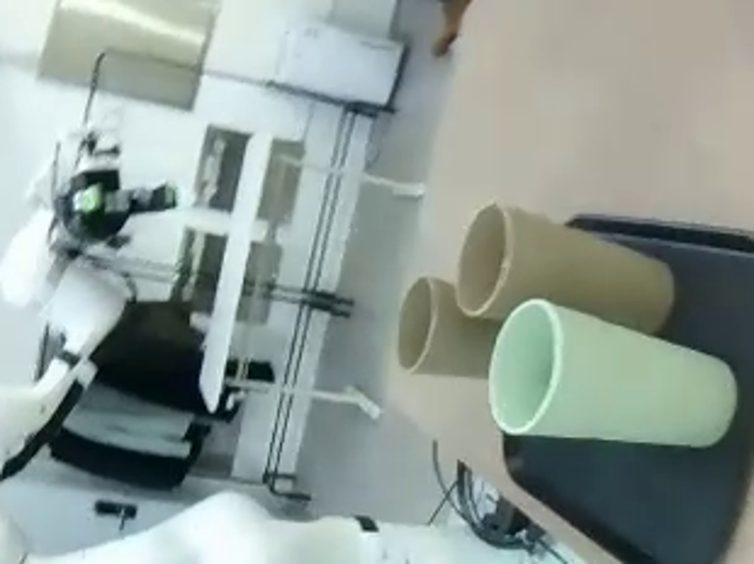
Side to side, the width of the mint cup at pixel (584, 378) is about 7 cm.
